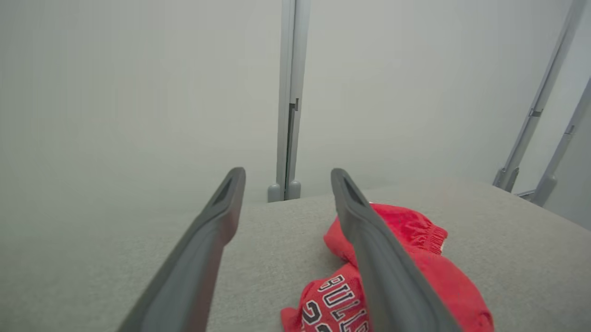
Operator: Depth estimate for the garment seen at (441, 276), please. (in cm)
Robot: 17.0 centimeters
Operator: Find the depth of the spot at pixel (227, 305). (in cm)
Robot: 21.6 centimeters
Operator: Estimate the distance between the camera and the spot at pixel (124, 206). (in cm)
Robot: 57.8 centimeters
